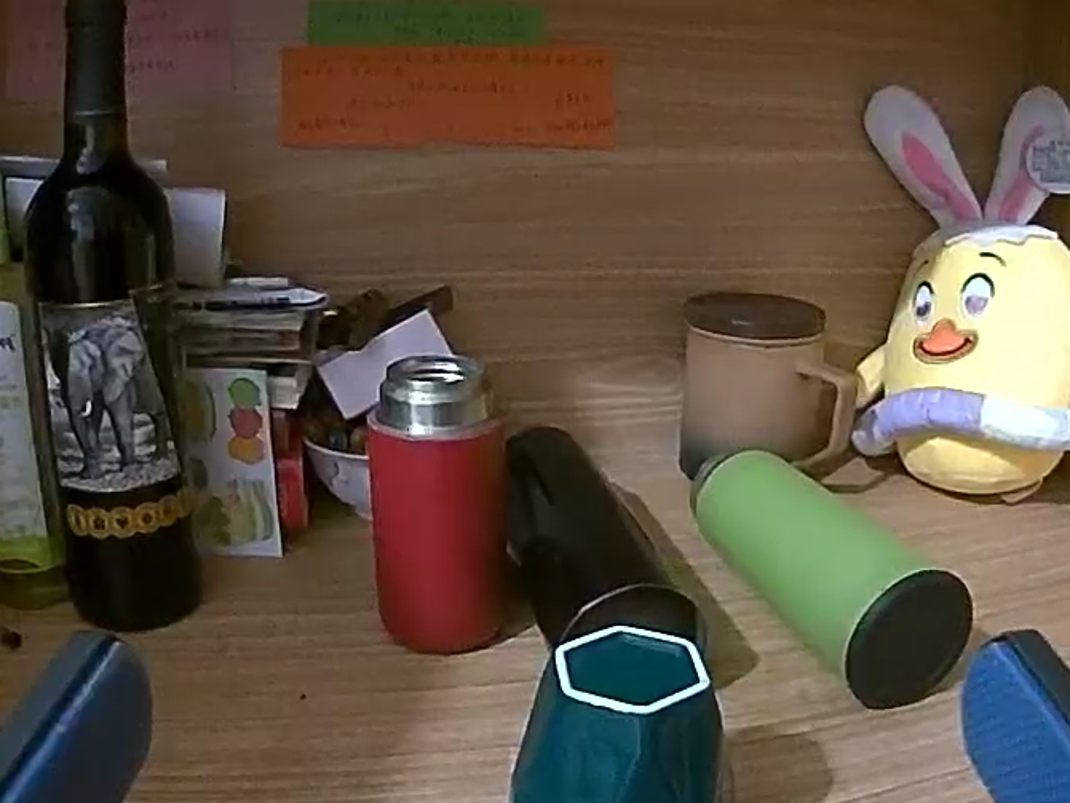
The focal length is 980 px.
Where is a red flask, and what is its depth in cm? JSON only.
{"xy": [436, 521], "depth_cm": 41.1}
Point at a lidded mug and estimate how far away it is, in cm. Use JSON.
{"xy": [749, 367], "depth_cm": 58.0}
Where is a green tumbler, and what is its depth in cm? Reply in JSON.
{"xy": [824, 567], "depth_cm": 40.7}
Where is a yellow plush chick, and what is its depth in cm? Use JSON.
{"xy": [998, 359], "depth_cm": 55.4}
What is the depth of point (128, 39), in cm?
53.6
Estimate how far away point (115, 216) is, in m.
0.39
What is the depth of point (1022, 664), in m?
0.10
